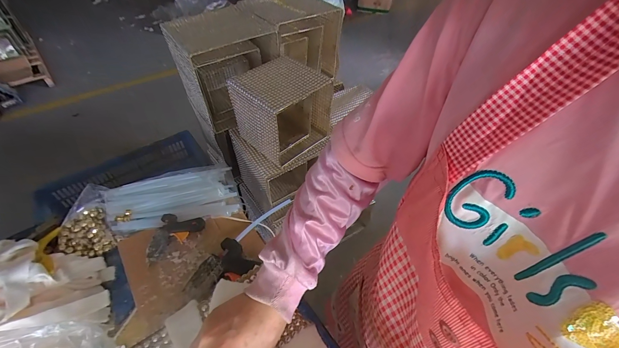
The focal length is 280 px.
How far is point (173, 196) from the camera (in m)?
0.80
